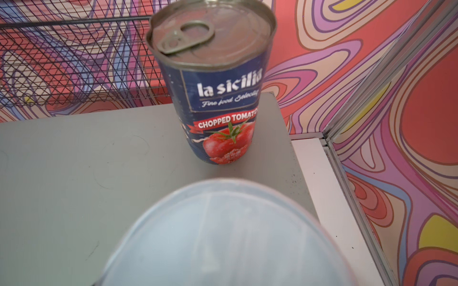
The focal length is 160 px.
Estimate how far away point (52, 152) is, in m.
0.184
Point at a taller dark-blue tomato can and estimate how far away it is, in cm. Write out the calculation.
Location: (215, 99)
Opposite edges: (158, 65), (261, 87)
Size in the image = √((261 - 158)² + (87 - 65)²) = 105 px
Real size ≈ 5.9 cm
Distance from the camera = focal length × real size / size in the image = 160 × 5.9 / 105 = 9.0 cm
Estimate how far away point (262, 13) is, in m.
0.093
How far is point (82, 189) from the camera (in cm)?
16.0
